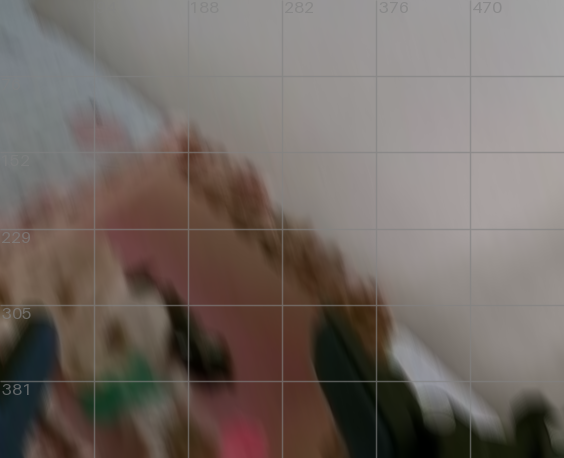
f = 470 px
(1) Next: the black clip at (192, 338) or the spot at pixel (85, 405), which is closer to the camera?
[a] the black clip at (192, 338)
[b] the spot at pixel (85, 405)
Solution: b
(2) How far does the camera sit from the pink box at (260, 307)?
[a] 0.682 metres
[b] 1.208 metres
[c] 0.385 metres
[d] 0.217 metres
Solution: c
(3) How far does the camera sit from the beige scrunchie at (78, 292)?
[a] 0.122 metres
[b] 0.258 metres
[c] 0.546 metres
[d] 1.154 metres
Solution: b
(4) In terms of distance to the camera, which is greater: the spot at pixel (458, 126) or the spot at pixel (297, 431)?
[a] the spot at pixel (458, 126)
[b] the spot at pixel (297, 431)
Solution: a
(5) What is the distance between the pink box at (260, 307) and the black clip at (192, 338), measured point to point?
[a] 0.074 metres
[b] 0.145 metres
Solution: a
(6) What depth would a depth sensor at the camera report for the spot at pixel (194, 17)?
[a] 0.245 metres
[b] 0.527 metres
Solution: b
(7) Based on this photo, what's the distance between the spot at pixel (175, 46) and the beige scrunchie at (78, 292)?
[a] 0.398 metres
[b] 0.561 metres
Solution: a
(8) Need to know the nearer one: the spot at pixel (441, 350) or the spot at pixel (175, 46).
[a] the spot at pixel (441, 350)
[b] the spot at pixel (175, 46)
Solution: b
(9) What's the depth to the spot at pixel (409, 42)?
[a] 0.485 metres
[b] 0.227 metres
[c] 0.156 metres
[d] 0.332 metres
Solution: a
